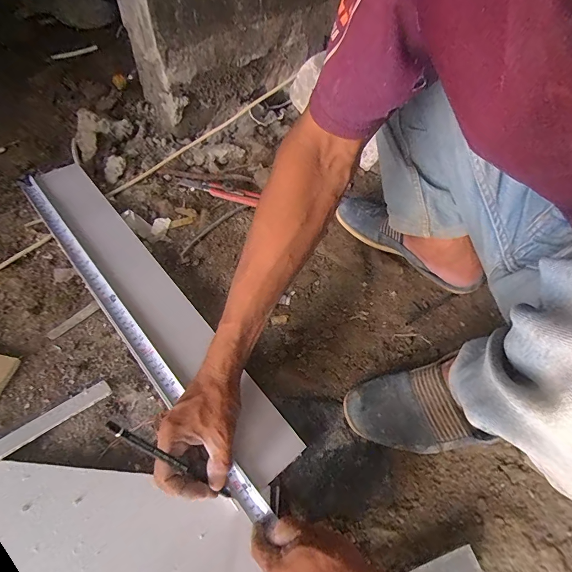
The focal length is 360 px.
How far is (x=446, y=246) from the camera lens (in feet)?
1.715

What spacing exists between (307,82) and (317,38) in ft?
0.850

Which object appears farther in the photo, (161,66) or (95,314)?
(161,66)

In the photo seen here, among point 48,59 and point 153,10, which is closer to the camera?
point 153,10

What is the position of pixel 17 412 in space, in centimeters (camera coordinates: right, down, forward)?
(-33.2, 15.6, 44.7)

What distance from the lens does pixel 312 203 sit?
0.346 metres

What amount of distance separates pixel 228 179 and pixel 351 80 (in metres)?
0.459

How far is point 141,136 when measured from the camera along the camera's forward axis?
0.766 m

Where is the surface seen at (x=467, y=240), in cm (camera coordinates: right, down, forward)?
(25.8, -6.5, 51.6)

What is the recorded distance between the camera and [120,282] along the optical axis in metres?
0.545

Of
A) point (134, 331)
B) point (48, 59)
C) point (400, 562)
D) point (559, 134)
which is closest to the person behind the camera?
point (559, 134)

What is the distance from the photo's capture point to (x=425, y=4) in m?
0.212

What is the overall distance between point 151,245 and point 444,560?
57.2 cm

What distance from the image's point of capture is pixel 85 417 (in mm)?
448

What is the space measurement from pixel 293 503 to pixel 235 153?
2.028ft

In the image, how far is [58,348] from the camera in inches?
19.78

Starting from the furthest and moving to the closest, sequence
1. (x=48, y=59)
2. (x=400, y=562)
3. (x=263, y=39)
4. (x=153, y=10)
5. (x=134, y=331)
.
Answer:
(x=48, y=59) → (x=263, y=39) → (x=153, y=10) → (x=134, y=331) → (x=400, y=562)

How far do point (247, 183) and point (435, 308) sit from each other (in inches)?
16.18

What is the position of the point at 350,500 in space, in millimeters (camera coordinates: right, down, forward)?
(76, 254, 428)

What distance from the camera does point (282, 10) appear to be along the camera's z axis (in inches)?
27.18

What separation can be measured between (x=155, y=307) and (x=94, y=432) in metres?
0.176

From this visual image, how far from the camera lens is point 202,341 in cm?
50.8

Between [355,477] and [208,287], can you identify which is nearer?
[355,477]
